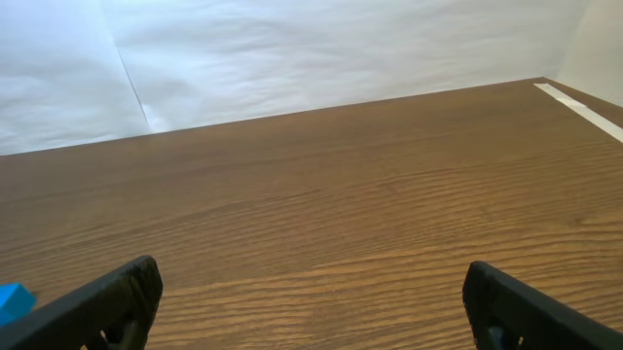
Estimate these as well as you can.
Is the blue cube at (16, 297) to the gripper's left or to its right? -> It's left for the blue cube at (16, 297).
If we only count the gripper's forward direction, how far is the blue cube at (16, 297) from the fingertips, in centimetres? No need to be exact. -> 9 centimetres in the pointing direction.
